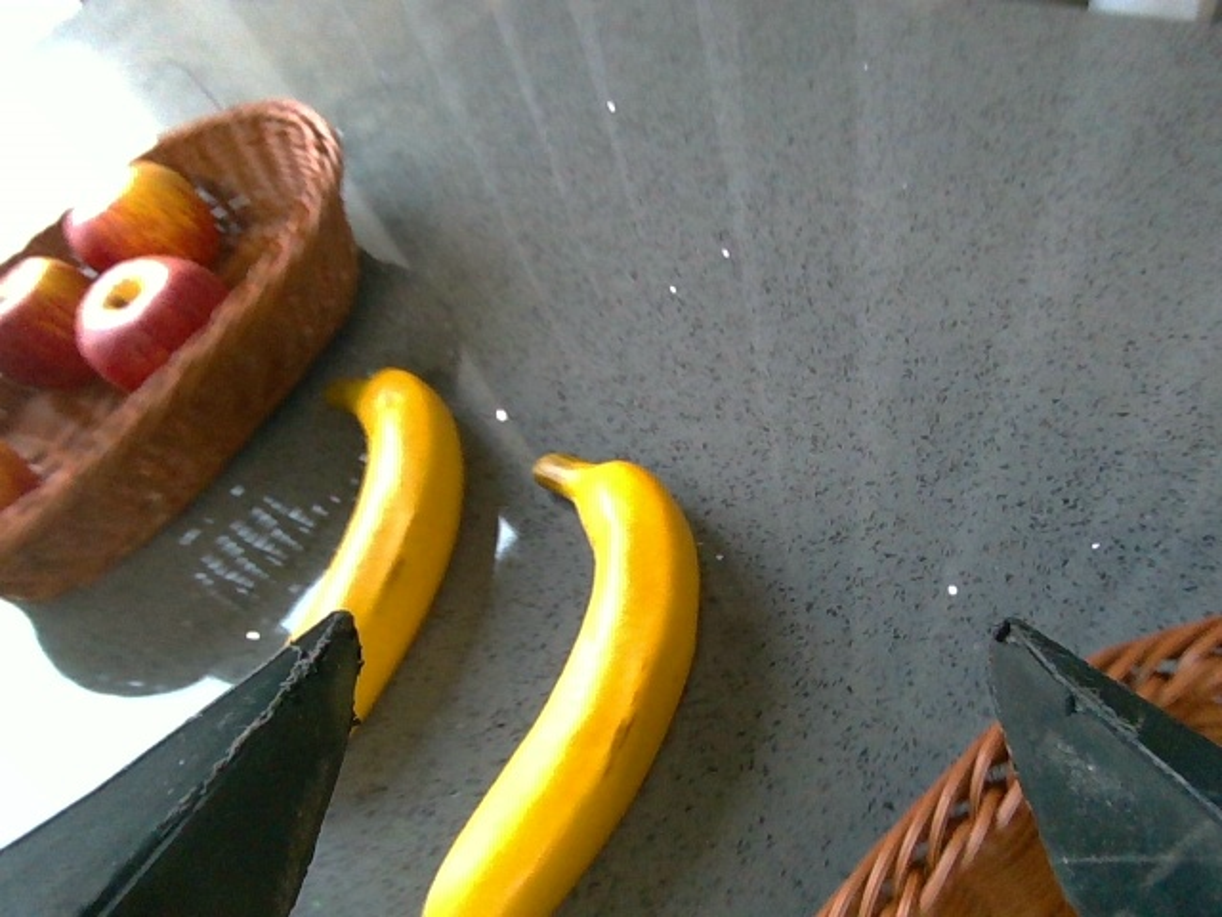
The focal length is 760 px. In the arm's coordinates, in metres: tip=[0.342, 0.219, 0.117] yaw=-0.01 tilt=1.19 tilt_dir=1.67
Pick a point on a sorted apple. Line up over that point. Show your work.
Sorted apple: pixel (149, 214)
Going straight down, the gripper lands at: (771, 870)
Error right in the image ≈ -0.296 m
Error up in the image ≈ 0.319 m
Image right, in the arm's axes = (cos(yaw), sin(yaw)) = (cos(-0.01), sin(-0.01)) = (1.000, -0.010)
Image up, in the arm's axes = (-sin(yaw), cos(yaw)) = (0.010, 1.000)
Move = error right · image right + error up · image up = -0.296 · (1.000, -0.010) + 0.319 · (0.010, 1.000) = (-0.293, 0.322) m
Target = tip + move = (0.342, 0.219) + (-0.293, 0.322) = (0.049, 0.541) m
Length of the move = √((-0.293)² + 0.322²) = 0.435 m
Lined up before the move (within 0.02 m)? 0.435 ≥ 0.02, so no
